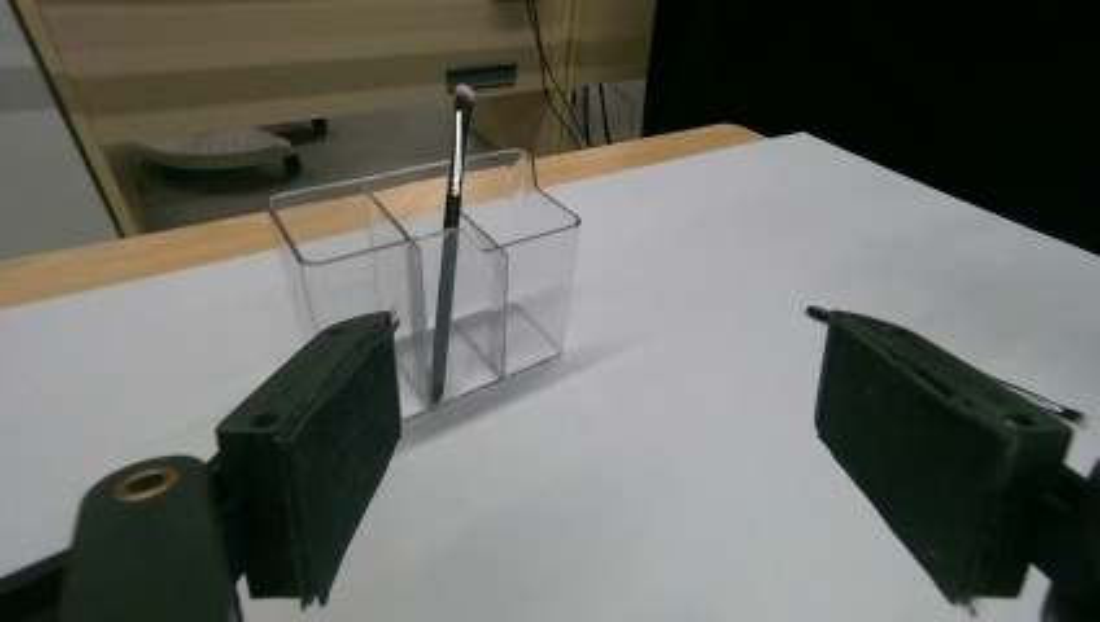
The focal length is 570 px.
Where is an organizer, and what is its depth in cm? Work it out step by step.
Pixel: (361, 226)
Endpoints: (415, 170), (459, 396)
Size in pixels = sqrt((459 - 415)^2 + (396 - 170)^2) = 230 px
Physical size ≈ 11.3 cm
Distance from the camera = focal length * physical size / size in pixels = 570 * 11.3 / 230 = 28.0 cm
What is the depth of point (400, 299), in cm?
23.2
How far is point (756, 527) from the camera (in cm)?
24.3
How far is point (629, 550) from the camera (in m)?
0.230
